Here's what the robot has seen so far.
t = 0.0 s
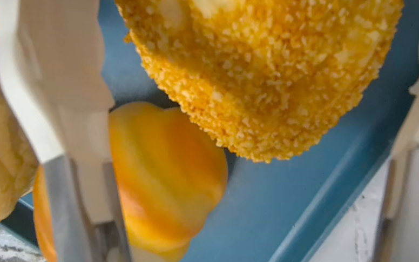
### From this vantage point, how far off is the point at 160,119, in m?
about 0.144m

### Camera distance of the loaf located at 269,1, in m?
about 0.076m

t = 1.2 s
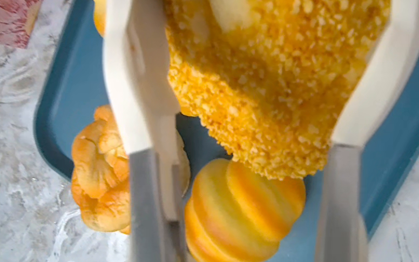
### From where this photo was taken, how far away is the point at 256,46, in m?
about 0.106m

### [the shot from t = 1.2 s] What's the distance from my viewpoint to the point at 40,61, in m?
about 0.332m

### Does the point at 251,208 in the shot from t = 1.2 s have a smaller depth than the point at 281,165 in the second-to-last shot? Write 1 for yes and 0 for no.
0

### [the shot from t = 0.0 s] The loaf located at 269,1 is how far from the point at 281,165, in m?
about 0.092m

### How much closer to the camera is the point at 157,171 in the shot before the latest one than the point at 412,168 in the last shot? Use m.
0.089m

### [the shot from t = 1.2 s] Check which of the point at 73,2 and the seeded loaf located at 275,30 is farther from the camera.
the point at 73,2

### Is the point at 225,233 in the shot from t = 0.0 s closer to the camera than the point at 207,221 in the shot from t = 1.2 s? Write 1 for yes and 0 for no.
1

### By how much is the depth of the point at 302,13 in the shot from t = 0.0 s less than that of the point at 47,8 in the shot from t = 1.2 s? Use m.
0.248m

